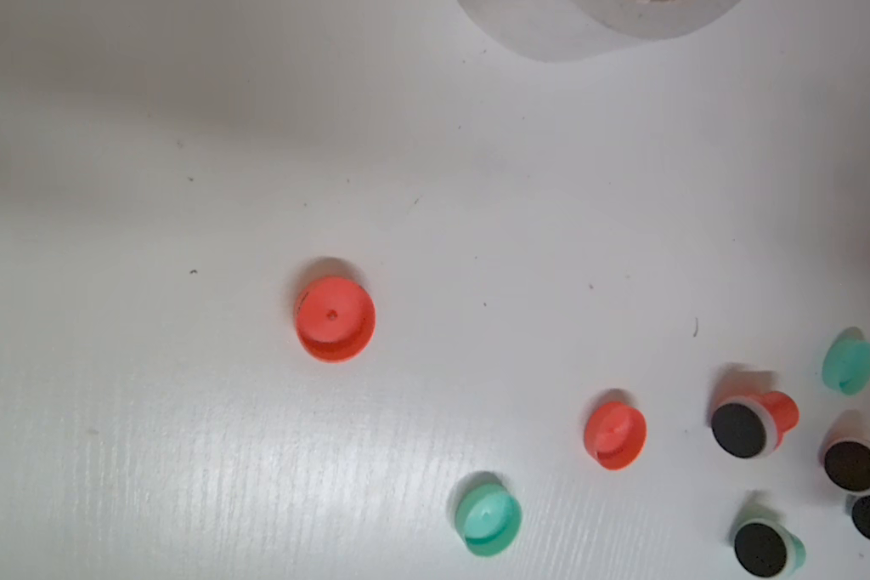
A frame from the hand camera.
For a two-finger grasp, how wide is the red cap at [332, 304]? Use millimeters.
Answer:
26 millimetres
